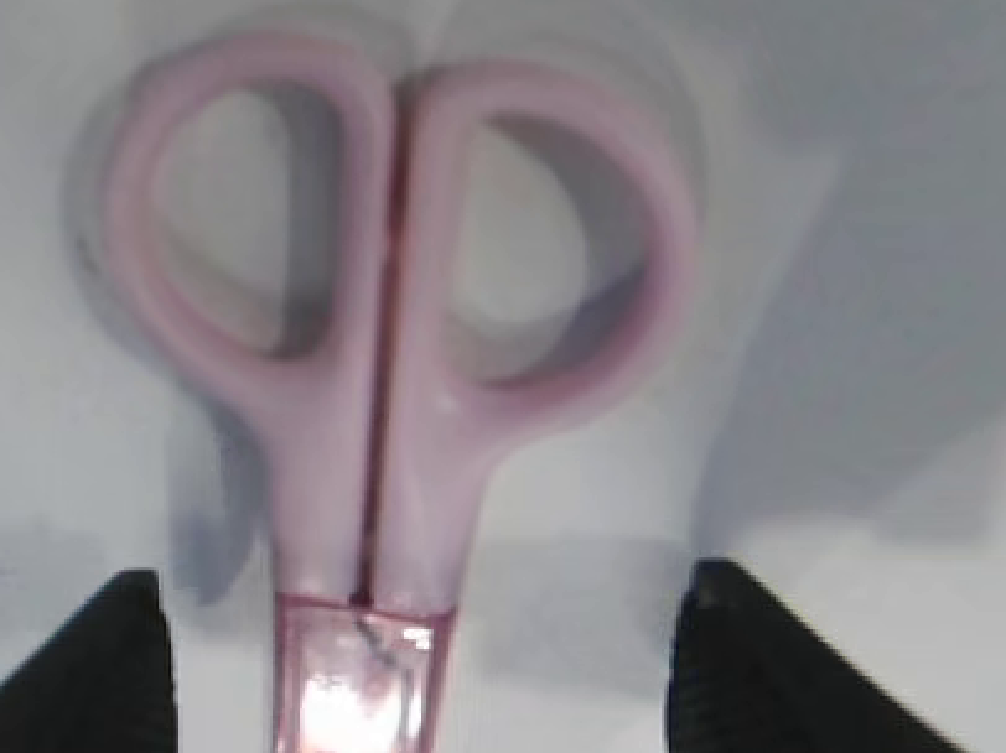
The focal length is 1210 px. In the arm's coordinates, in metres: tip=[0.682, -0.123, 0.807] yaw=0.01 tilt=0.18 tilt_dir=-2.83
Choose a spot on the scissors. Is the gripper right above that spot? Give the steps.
Scissors: at (370, 454)
Where the gripper would land: (414, 601)
Offset right in the picture ~ -0.003 m
Offset up in the picture ~ 0.018 m
Picture right, in the arm's axes = (cos(yaw), sin(yaw)) = (cos(0.01), sin(0.01)) = (1.000, 0.010)
Picture up, in the arm's axes = (-sin(yaw), cos(yaw)) = (-0.010, 1.000)
Move = offset right * picture right + offset up * picture up = -0.003 * (1.000, 0.010) + 0.018 * (-0.010, 1.000) = (-0.003, 0.018) m
New position = tip + move = (0.682, -0.123) + (-0.003, 0.018) = (0.679, -0.105) m
Distance to move = sqrt((-0.003)**2 + 0.018**2) = 0.018 m
Lined up (within 0.02 m)? 0.018 < 0.02, so yes
